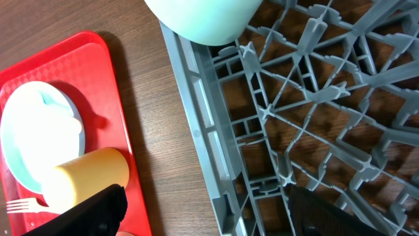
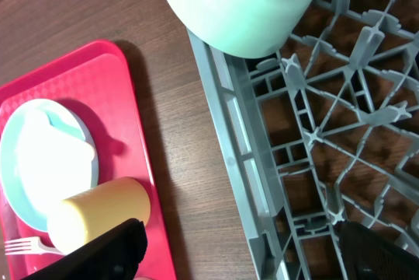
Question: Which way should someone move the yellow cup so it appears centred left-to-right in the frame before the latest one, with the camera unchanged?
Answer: right

